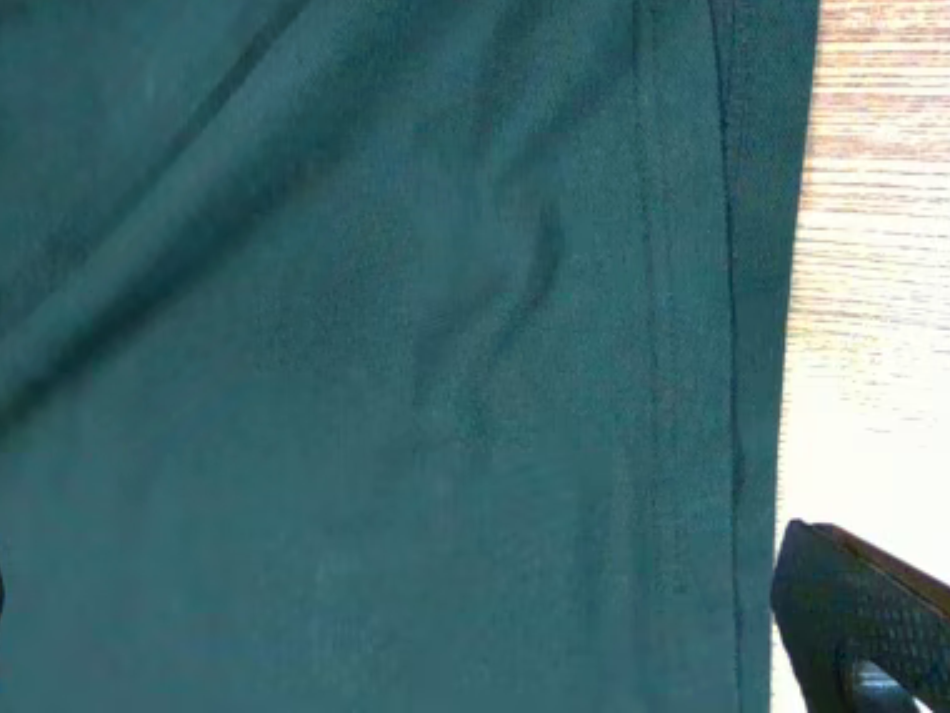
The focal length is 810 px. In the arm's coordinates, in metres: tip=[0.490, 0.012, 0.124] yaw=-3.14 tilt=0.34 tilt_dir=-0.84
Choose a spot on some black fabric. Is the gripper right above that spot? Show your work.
Black fabric: at (203, 191)
Going straight down, the gripper lands at: (518, 305)
Gap right in the picture ≈ -0.094 m
Gap up in the picture ≈ 0.028 m
Picture right, in the arm's axes = (cos(yaw), sin(yaw)) = (cos(-3.14), sin(-3.14)) = (-1.000, -0.002)
Picture up, in the arm's axes = (-sin(yaw), cos(yaw)) = (0.002, -1.000)
Move = gap right × picture right + gap up × picture up = -0.094 × (-1.000, -0.002) + 0.028 × (0.002, -1.000) = (0.094, -0.028) m
Target = tip + move = (0.490, 0.012) + (0.094, -0.028) = (0.584, -0.016) m
Distance to move = √(0.094² + (-0.028)²) = 0.098 m
Lined up (within 0.02 m)? 0.098 ≥ 0.02, so no
